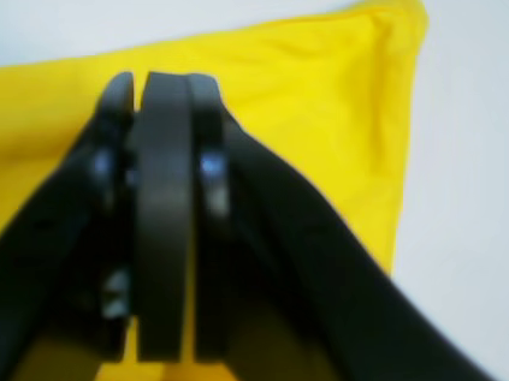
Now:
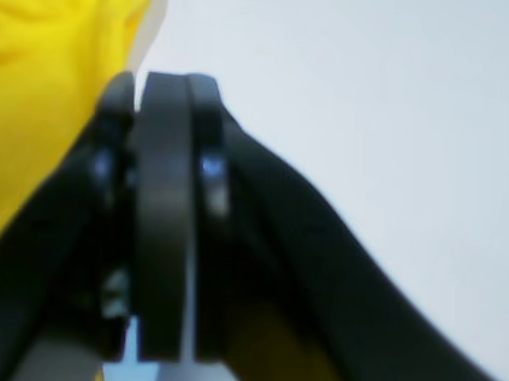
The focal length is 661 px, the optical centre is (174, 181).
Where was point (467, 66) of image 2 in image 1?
[468, 142]
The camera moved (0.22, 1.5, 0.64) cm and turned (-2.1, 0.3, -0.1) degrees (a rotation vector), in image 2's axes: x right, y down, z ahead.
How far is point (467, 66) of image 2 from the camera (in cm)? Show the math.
Same point in image 1: (468, 142)
Lens distortion: small
Corrected for the turn = (468, 142) rotated by (2.1, -0.3, 0.1) degrees = (465, 118)
Shift in y = 118 - 66 = 52 px
Pixels from centre = 118 - 181 = -63 px
Depth = (focal length * move down - pixels from centre * move ahead) / shift = (661 * 1.5 - (-63) * 0.64) / 52 = (991.5 - (-40.32)) / 52 = 1031.82 / 52 = 19.8 cm
